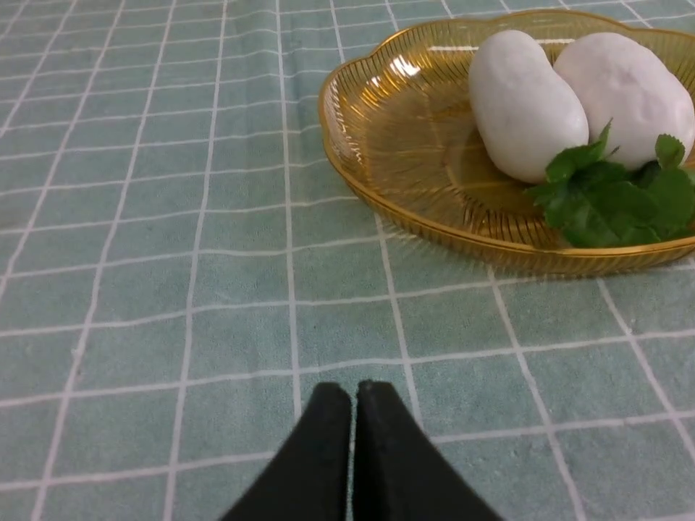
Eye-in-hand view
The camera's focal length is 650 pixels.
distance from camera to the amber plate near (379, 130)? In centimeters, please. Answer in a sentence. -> The estimated depth of the amber plate near (379, 130) from the camera is 40.6 cm.
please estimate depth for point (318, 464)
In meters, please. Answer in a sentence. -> Point (318, 464) sits 0.085 m from the camera.
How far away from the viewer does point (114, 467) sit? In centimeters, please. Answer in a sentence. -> Point (114, 467) has a depth from the camera of 24.5 cm.
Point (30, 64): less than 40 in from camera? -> yes
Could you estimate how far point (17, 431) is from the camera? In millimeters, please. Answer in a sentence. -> Looking through the camera, point (17, 431) is about 259 mm away.
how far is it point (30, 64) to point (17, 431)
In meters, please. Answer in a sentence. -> A string stretched from point (30, 64) to point (17, 431) would measure 0.359 m.
